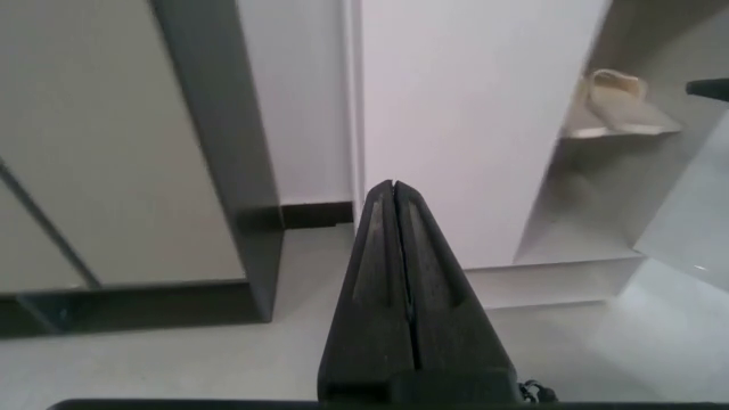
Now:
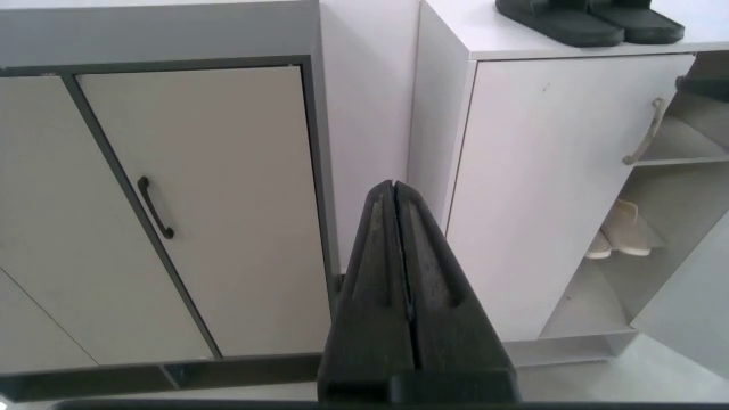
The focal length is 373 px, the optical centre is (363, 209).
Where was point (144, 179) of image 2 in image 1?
out of view
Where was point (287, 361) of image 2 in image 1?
[199, 301]
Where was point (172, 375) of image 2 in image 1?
[43, 312]
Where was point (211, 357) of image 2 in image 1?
[84, 285]
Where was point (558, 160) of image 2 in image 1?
out of view
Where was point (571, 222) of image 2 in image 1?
[541, 46]
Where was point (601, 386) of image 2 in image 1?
[597, 333]
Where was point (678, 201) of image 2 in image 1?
[698, 61]
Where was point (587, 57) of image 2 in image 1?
out of view
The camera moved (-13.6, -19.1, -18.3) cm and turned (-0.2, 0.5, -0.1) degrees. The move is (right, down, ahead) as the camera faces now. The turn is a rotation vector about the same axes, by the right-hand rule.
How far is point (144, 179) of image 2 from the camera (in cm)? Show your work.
In image 1: out of view, so can't triangulate
Estimated depth ≈ 47.3 cm
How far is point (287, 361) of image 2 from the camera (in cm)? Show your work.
In image 1: (199, 301)
Lens distortion: small
Without the rotation = (199, 301) rotated by (0.2, -0.5, 0.1) degrees = (195, 300)
Disparity in x = 195 - 287 = -92 px
Pixels from centre = 195 - 363 = -168 px
Depth = (focal length × move right - pixels from centre × move ahead) / disparity = (373 × (-13.6) - (-168) × (-18.3)) / (-92) = (-5072.8 - 3074.4) / (-92) = -8147.2 / (-92) = 88.6 cm
